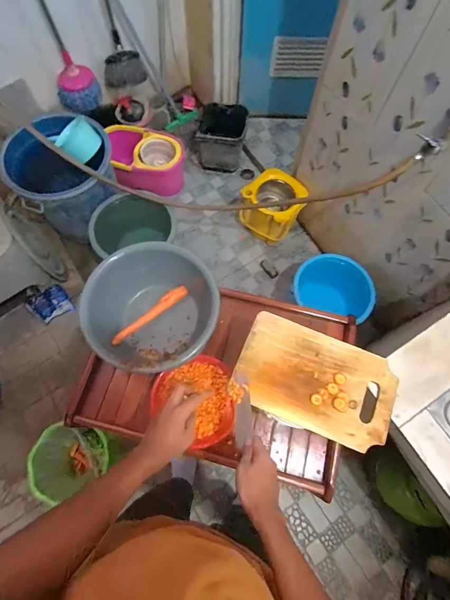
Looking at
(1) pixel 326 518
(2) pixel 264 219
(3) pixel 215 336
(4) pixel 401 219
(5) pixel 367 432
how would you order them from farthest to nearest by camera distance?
(2) pixel 264 219 > (1) pixel 326 518 > (4) pixel 401 219 > (3) pixel 215 336 > (5) pixel 367 432

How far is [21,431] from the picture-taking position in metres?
1.273

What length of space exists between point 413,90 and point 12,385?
1839 mm

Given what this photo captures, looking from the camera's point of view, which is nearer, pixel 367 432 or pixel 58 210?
pixel 367 432

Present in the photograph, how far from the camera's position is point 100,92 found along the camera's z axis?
5.116 ft

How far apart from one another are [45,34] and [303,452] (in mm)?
1867

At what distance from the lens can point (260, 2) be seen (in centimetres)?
136.4

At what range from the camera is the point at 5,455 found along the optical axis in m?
1.245

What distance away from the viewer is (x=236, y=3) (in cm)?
136.9

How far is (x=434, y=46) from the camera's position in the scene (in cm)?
72.1

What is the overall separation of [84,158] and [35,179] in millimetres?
228

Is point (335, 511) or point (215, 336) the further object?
point (335, 511)

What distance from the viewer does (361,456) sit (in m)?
1.284

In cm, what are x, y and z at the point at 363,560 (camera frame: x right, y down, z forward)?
(51.2, 96.0, 119.7)

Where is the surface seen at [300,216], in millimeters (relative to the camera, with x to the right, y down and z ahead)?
(365, -404, 1564)

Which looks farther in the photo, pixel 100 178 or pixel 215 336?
pixel 100 178

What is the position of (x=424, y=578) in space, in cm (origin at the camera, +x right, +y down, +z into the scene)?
(68.6, 95.5, 111.2)

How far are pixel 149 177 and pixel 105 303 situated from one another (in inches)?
42.37

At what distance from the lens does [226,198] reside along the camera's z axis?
174.4cm

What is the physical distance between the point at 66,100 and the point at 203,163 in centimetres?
69.0

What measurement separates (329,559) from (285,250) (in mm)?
1281

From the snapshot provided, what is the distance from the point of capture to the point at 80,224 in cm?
138.2

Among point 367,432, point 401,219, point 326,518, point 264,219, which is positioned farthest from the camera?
point 264,219
